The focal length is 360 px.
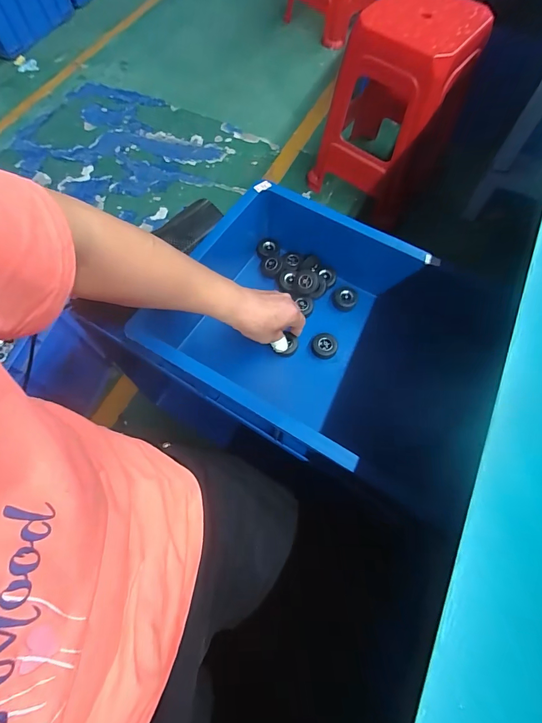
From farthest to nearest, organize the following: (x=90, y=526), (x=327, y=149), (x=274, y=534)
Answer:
(x=327, y=149)
(x=274, y=534)
(x=90, y=526)

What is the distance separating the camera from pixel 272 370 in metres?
0.549

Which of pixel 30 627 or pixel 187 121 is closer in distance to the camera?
pixel 30 627

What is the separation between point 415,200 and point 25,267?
1.534m

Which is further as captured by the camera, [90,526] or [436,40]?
[436,40]

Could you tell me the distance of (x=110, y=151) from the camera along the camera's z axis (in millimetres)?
1469

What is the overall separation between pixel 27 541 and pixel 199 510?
0.207 m

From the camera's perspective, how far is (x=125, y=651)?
25.6cm

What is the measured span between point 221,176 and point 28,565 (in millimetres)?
1469

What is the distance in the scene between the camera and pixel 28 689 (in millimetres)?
168

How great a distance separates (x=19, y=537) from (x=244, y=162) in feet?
4.922

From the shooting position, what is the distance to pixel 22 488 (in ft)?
0.562

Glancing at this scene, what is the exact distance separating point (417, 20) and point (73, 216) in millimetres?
1160

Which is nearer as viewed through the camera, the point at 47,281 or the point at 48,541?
the point at 48,541

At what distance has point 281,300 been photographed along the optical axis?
0.468 meters

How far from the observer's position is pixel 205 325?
0.544m

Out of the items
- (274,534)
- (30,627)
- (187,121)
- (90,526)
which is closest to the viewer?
(30,627)

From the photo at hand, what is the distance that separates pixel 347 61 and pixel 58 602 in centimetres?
126.1

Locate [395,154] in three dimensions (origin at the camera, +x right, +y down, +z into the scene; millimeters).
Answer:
(390, -652, 1134)

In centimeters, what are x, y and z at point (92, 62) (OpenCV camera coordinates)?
(-89.2, -149.3, 180.0)

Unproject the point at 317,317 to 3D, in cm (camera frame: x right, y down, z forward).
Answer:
(7.4, -7.0, 57.1)

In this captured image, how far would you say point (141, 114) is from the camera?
1600 mm

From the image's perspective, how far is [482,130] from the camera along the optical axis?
132.7cm
